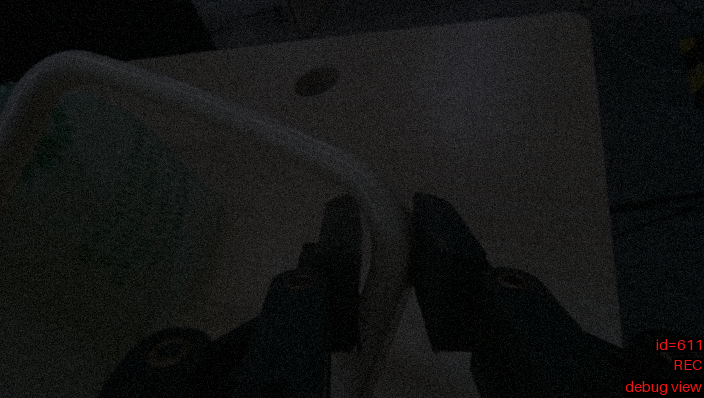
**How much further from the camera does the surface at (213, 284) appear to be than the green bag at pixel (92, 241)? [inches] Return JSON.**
{"answer_in": 1.9}

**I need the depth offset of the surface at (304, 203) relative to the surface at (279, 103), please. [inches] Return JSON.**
{"answer_in": -3.7}

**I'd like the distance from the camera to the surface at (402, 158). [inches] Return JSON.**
{"answer_in": 11.3}

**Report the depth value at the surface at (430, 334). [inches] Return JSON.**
{"answer_in": 3.1}

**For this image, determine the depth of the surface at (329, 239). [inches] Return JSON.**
{"answer_in": 3.1}

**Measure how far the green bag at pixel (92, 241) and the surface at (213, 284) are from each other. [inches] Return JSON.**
{"answer_in": 3.2}

